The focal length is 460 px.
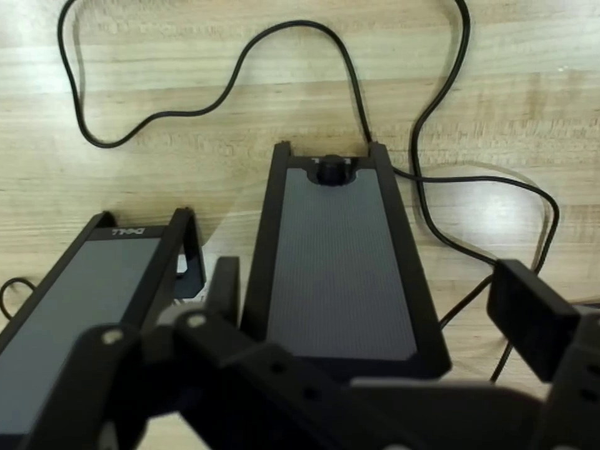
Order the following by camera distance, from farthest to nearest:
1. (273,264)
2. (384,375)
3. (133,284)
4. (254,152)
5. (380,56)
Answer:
(254,152) → (380,56) → (133,284) → (273,264) → (384,375)

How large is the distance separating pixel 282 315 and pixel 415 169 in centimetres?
16.4

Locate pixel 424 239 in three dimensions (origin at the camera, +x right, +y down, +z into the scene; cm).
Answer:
(8.1, 0.9, 30.5)

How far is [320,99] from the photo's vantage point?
271 millimetres

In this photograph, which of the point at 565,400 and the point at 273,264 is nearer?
the point at 565,400

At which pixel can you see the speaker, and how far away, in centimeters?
[338,262], 17.5 centimeters

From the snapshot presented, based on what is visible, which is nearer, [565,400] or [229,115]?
[565,400]

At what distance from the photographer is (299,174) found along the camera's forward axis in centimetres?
23.2

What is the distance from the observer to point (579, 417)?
78 millimetres

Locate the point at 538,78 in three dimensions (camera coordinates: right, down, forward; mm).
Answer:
(134, -83, 264)

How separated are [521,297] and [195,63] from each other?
0.212 meters

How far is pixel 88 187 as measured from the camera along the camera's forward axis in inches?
11.72

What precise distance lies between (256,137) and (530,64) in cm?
16.0

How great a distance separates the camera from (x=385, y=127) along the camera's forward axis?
277 mm

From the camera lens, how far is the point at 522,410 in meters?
0.089

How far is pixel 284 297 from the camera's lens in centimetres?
16.0

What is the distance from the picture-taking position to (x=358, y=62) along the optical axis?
263 mm

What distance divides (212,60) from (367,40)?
88mm

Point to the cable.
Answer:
(180, 114)
